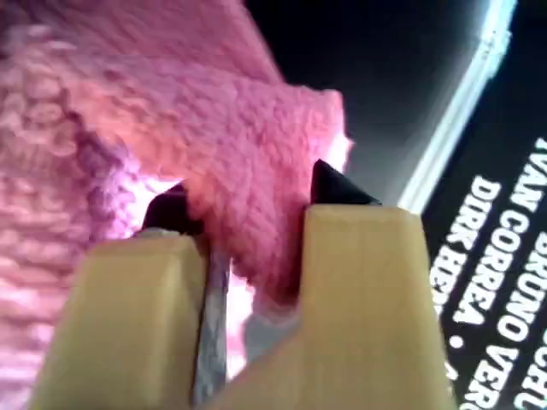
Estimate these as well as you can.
**Question:** What's the camera depth reading for point (535, 383)? Give it in centimetres. Round it. Just the number.
**Answer:** 55

**Question:** Point (530, 342) — depth? Give it in centimetres. Round it. Just the number.
**Answer:** 55

**Question:** I'd like to know the distance between point (475, 354) and point (530, 342). Give it in centimetres. Round it. Just the number.
**Answer:** 7

